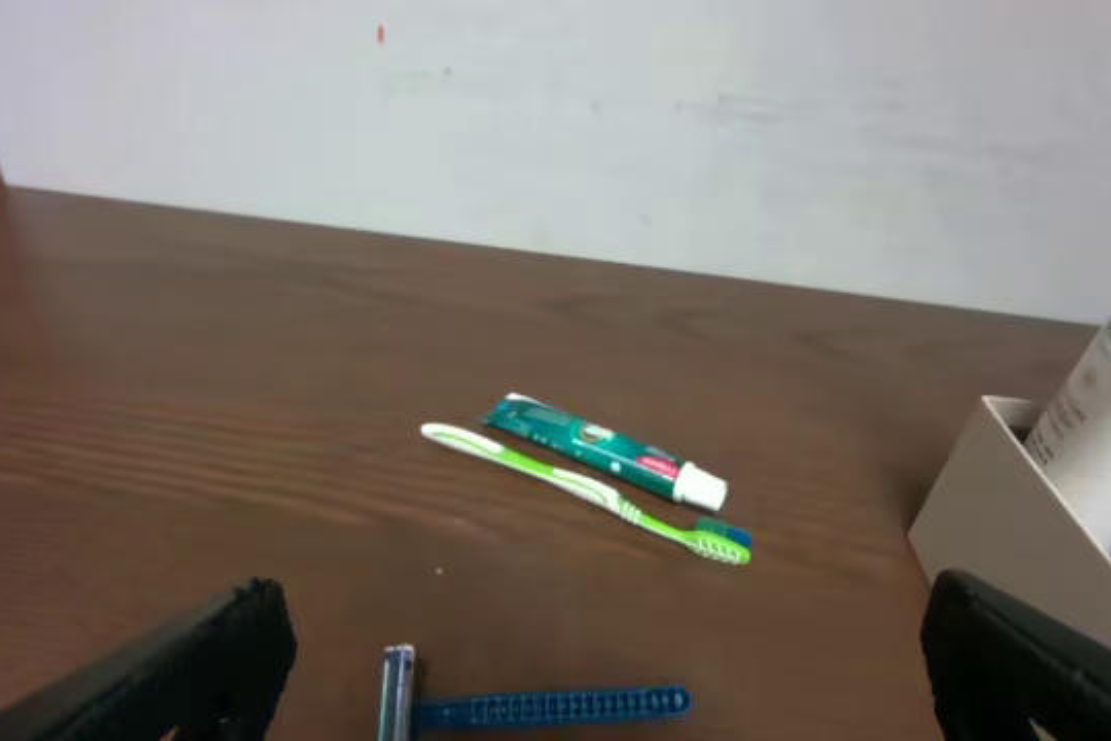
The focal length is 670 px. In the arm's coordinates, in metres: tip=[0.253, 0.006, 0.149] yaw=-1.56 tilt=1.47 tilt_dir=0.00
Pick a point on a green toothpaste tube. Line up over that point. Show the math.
Green toothpaste tube: pixel (620, 455)
Going straight down, the gripper lands: below the picture
Error right in the picture ≈ 0.034 m
Error up in the picture ≈ 0.216 m
Picture right, in the arm's axes = (cos(yaw), sin(yaw)) = (cos(-1.56), sin(-1.56)) = (0.011, -1.000)
Picture up, in the arm's axes = (-sin(yaw), cos(yaw)) = (1.000, 0.011)
Move = error right × picture right + error up × picture up = 0.034 × (0.011, -1.000) + 0.216 × (1.000, 0.011) = (0.216, -0.032) m
Goal = tip + move = (0.253, 0.006) + (0.216, -0.032) = (0.469, -0.026) m
Distance to move = √(0.216² + (-0.032)²) = 0.218 m
Lined up to begin with (within 0.02 m)? 0.218 ≥ 0.02, so no
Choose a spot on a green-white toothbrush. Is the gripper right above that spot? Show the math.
Green-white toothbrush: pixel (717, 542)
Going straight down, the gripper lands: below the picture
Error right in the picture ≈ 0.082 m
Error up in the picture ≈ 0.168 m
Picture right, in the arm's axes = (cos(yaw), sin(yaw)) = (cos(-1.56), sin(-1.56)) = (0.011, -1.000)
Picture up, in the arm's axes = (-sin(yaw), cos(yaw)) = (1.000, 0.011)
Move = error right × picture right + error up × picture up = 0.082 × (0.011, -1.000) + 0.168 × (1.000, 0.011) = (0.169, -0.080) m
Goal = tip + move = (0.253, 0.006) + (0.169, -0.080) = (0.422, -0.074) m
Distance to move = √(0.169² + (-0.080)²) = 0.187 m
Lined up (within 0.02 m)? 0.187 ≥ 0.02, so no
